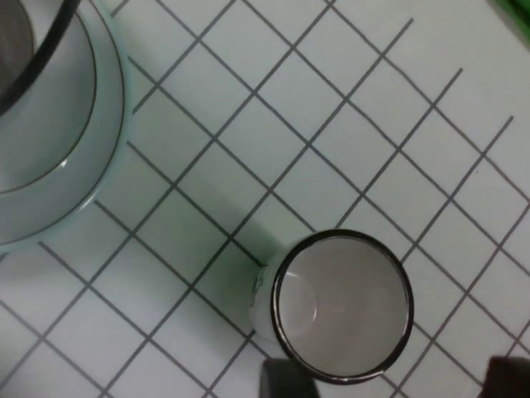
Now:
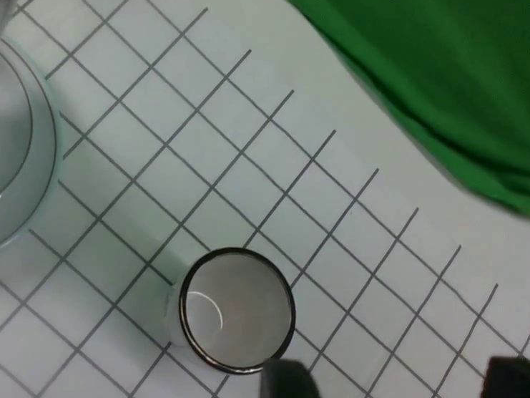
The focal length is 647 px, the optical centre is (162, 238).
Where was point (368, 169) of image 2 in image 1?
[501, 116]
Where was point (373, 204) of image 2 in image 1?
[504, 160]
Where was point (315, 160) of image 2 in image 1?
[436, 107]
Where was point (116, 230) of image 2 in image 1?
[193, 198]
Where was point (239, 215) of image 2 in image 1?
[340, 177]
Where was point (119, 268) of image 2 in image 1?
[196, 243]
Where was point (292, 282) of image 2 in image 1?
[402, 257]
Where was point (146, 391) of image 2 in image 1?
[226, 385]
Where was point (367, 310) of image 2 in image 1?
[490, 289]
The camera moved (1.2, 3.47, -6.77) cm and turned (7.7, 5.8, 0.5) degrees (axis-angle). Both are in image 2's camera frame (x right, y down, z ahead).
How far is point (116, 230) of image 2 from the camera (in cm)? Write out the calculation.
In image 1: (193, 198)
Lens distortion: small
Without the rotation = (193, 198) rotated by (-7.7, -5.8, -0.5) degrees = (127, 285)
Parallax in y = 285 - 230 = 55 px
Pixels from centre = 285 - 238 = 47 px
Depth = (focal length · move down - pixels from centre · move ahead) / parallax = (647 · 3.47 - 47 · (-6.77)) / 55 = (2245.09 - (-318.19)) / 55 = 2563.28 / 55 = 46.6 cm
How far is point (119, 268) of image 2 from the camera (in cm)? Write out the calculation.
In image 1: (196, 243)
Lens distortion: small
Without the rotation = (196, 243) rotated by (-7.7, -5.8, -0.5) degrees = (131, 331)
Parallax in y = 331 - 268 = 63 px
Pixels from centre = 331 - 238 = 93 px
Depth = (focal length · move down - pixels from centre · move ahead) / parallax = (647 · 3.47 - 93 · (-6.77)) / 63 = (2245.09 - (-629.61)) / 63 = 2874.7 / 63 = 45.6 cm
